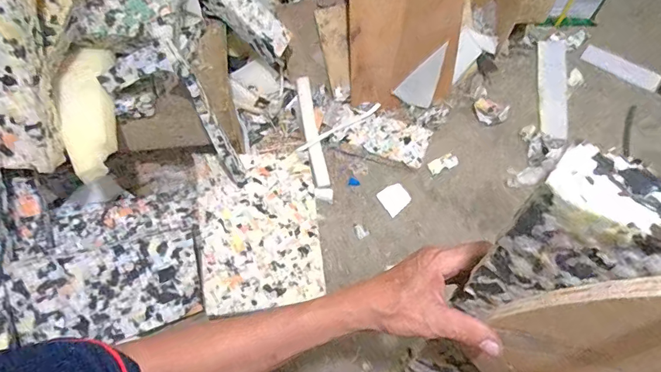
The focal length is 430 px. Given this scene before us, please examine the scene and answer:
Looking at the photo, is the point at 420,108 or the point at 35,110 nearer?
the point at 35,110

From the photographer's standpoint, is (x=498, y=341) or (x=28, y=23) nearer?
(x=498, y=341)

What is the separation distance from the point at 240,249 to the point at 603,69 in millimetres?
1079

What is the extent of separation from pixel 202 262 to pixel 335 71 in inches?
20.70

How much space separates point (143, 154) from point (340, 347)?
1.771ft

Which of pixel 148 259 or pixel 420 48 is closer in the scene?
pixel 148 259

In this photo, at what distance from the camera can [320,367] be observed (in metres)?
0.726

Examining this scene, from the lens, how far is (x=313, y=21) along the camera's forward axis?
3.178 ft

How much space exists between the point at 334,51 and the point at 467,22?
14.19 inches

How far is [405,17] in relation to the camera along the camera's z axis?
0.916 metres

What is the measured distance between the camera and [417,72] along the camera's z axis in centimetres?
99.4

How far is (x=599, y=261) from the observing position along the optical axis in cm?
23.4

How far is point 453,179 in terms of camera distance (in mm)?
944

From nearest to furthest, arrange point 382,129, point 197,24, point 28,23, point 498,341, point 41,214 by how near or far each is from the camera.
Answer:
point 498,341 < point 28,23 < point 41,214 < point 197,24 < point 382,129

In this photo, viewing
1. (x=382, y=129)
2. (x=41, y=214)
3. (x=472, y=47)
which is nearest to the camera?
(x=41, y=214)

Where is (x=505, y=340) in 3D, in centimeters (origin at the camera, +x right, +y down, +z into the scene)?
(14.0, 12.3, 34.0)

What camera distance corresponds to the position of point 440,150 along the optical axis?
962mm

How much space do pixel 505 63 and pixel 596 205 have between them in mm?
1019

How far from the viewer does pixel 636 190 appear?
0.213m

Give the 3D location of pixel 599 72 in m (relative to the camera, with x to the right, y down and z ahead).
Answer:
(0.731, -0.309, 1.156)

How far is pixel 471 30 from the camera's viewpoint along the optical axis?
1.077 m

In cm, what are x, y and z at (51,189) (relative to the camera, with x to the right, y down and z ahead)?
(-52.4, 0.6, 79.8)

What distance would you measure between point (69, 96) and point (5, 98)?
0.319ft
